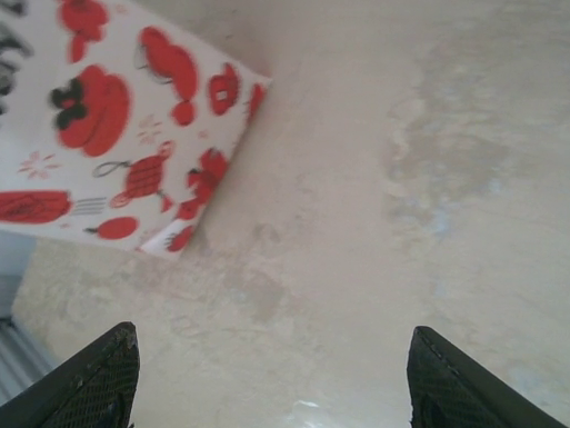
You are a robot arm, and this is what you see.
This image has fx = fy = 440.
distance from camera to pixel (512, 327)? (in centimetres) Leave out the unit. 27.3
Quick one: pixel (247, 171) nearer the lens than pixel (559, 230)? (yes/no) no
need distance pixel (242, 300) to pixel (559, 230)
(in centimetres) Leave out the unit. 24.8
How far into the scene is pixel (242, 300), counting from the camera? (in centimetres) Leave out the unit. 39.3
Pixel (155, 238) is how far from the camera? (in centimetres) Leave out the unit. 40.0
From where this photo was taken, how far away is pixel (437, 224)? (in centimetres) Leave out the unit. 31.0
